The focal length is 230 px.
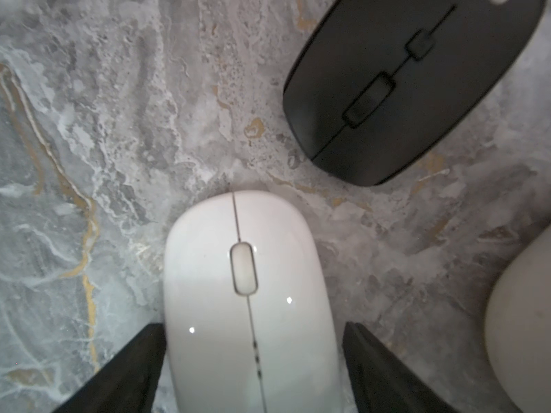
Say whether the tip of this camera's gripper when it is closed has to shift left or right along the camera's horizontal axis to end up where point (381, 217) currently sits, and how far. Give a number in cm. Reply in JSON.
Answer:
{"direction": "right", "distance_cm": 5.4}

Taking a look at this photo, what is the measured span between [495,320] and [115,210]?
16.7 centimetres

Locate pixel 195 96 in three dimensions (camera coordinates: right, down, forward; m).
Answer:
(-0.034, -0.043, 0.093)

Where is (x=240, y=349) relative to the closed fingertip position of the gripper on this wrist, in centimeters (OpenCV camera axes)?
(-0.3, -0.7, -2.2)

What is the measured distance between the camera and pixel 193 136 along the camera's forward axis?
0.309ft

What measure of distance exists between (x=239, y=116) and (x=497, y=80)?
0.090 metres

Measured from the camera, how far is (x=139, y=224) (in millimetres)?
94

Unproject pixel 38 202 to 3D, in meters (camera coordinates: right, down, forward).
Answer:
(-0.099, -0.001, 0.088)

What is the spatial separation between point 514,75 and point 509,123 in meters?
0.019

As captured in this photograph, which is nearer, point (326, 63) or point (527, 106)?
point (326, 63)

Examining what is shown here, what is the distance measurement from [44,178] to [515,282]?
19.8 cm

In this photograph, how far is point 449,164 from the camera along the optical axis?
0.358 ft

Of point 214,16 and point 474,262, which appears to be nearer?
point 214,16

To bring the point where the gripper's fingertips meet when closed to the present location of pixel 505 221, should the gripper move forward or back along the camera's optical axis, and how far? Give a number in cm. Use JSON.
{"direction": "forward", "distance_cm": 1.9}

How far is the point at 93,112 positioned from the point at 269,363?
11.1 cm

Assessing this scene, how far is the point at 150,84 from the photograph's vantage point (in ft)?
0.297

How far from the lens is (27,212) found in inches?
3.44

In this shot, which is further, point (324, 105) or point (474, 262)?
point (474, 262)

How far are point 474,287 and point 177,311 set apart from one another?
0.129 metres

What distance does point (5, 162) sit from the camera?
0.085m

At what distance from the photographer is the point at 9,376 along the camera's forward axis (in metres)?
0.091

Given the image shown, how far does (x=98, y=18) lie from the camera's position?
8.6 centimetres

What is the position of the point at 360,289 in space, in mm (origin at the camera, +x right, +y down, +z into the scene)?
(37, 35, 108)

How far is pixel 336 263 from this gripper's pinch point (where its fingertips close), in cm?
4.4

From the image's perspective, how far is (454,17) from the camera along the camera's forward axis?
0.077m
